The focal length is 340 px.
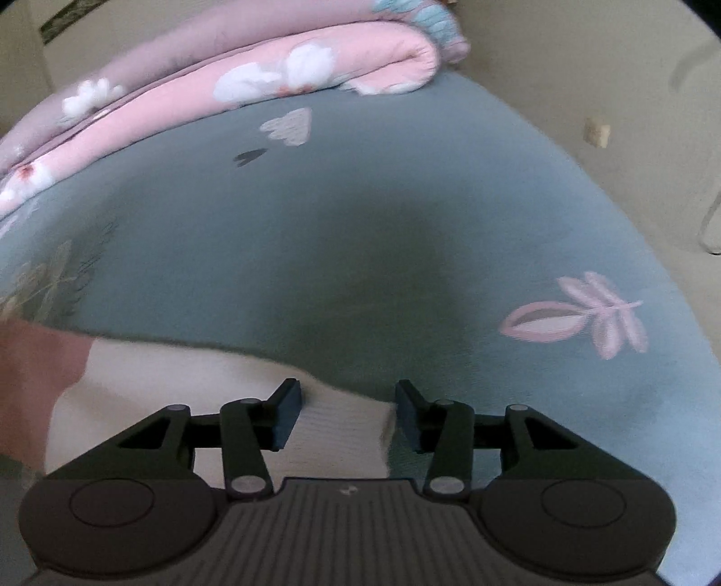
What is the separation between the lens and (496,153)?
0.296 metres

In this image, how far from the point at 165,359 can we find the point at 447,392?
16.7 centimetres

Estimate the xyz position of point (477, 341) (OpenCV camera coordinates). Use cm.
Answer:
(6.9, 1.6, 17.7)

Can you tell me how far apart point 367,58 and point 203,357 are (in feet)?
1.632

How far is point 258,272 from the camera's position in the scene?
22.1 cm

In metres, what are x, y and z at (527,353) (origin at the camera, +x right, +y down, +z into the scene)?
(0.099, 0.023, 0.171)

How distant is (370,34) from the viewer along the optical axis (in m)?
0.393

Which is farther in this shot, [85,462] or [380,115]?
[380,115]

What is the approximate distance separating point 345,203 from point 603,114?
0.933 m

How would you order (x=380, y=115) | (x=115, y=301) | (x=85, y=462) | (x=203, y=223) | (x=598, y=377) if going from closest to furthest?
1. (x=85, y=462)
2. (x=598, y=377)
3. (x=115, y=301)
4. (x=203, y=223)
5. (x=380, y=115)

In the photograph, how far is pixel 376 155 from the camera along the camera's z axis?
30.2 centimetres

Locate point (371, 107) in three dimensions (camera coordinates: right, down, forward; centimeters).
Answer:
(2.4, -28.2, 40.0)

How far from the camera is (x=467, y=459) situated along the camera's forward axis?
66mm

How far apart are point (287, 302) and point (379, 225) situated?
0.293 feet

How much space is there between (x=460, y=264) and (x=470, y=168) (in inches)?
5.21

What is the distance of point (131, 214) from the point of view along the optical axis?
0.312m

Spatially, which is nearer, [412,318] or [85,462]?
[85,462]

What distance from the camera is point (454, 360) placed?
0.560ft

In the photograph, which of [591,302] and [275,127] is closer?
[591,302]

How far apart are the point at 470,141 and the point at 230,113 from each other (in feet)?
1.283

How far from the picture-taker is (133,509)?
0.043 metres

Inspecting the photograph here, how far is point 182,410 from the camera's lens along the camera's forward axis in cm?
8.7

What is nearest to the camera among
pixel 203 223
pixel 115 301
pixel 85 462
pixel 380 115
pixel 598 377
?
pixel 85 462
